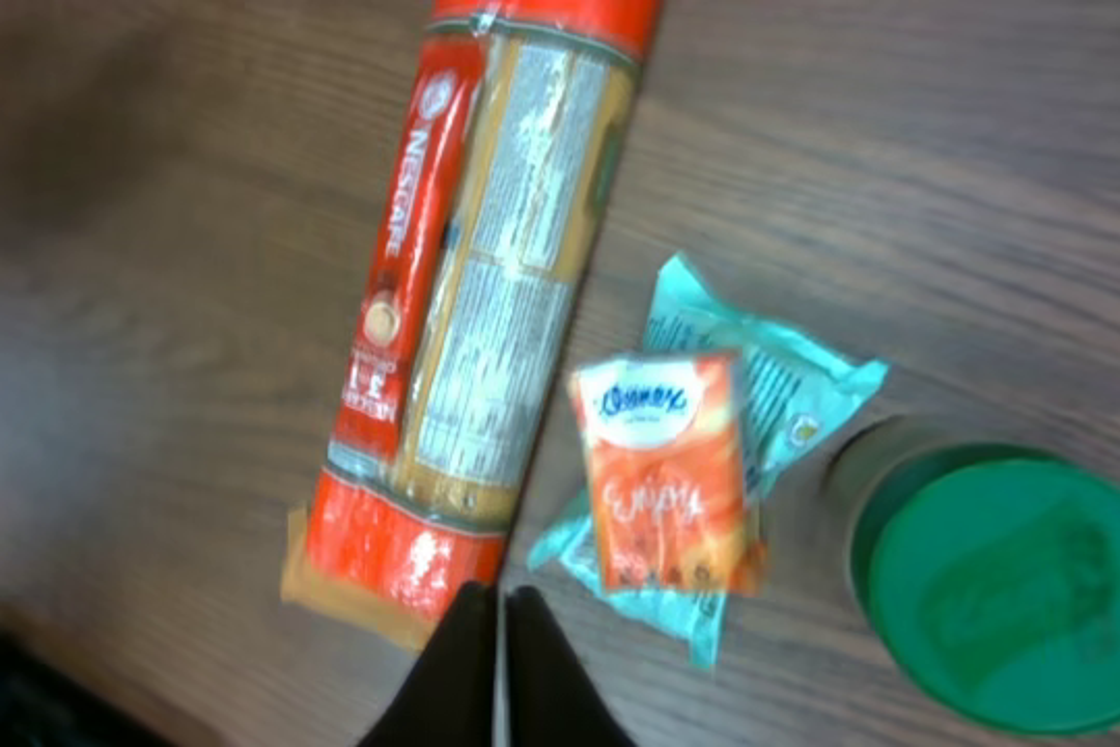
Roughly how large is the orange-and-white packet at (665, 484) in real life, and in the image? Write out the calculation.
Real span ≈ 7.1 cm
Edge pixels: (653, 358), (675, 587)
Span in the image = √((675 - 653)² + (587 - 358)²) = 230 px
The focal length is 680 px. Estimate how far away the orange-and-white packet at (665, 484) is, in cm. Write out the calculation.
Depth = focal length × real span / span in the image = 680 × 7.1 / 230 = 21.0 cm
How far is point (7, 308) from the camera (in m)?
0.37
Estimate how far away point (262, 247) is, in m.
0.32
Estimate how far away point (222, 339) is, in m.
0.33
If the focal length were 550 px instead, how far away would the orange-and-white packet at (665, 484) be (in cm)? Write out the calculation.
Depth = focal length × real span / span in the image = 550 × 7.1 / 230 = 17.0 cm
